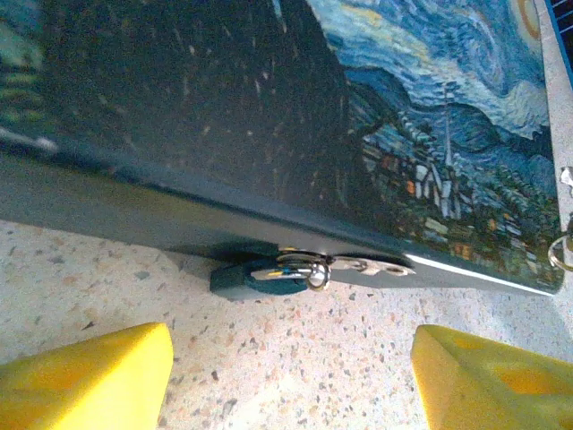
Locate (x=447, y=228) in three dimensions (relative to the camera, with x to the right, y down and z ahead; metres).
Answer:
(0.037, 0.003, 0.080)

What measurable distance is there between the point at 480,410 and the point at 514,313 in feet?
0.76

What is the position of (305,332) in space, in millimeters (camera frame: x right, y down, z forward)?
(8, 48, 142)

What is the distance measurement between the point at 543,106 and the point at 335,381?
0.14 metres

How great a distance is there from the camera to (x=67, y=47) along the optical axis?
4.0 centimetres

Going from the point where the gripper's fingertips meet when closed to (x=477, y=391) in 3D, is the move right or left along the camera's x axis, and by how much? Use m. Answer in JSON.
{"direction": "right", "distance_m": 0.034}

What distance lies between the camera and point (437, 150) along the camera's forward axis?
8.2 cm

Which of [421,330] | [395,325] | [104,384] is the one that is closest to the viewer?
[104,384]

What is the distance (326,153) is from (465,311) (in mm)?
198

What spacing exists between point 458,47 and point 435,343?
8.0 centimetres

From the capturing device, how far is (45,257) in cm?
9.6

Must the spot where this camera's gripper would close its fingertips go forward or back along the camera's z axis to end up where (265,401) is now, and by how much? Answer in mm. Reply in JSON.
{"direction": "forward", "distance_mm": 34}

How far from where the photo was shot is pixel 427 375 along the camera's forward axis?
0.09 metres

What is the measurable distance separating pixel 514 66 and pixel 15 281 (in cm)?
16.9

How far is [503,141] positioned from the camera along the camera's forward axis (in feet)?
0.35

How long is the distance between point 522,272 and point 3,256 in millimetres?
142

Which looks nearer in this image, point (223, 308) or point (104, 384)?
point (104, 384)

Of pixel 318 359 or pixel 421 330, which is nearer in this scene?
pixel 421 330

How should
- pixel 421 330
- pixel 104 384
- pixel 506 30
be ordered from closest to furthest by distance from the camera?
pixel 104 384 → pixel 421 330 → pixel 506 30

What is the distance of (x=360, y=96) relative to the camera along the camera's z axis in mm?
69

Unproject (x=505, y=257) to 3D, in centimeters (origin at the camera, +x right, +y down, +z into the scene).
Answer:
(6.0, 1.2, 9.4)

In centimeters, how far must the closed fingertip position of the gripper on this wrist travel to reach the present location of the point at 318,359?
5.8

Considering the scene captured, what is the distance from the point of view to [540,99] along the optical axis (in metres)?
0.13

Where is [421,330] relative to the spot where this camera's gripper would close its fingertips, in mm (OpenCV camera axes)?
(33, -5, -5)

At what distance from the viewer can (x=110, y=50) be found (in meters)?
0.04

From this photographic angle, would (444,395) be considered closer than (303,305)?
Yes

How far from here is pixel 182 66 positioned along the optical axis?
0.05 m
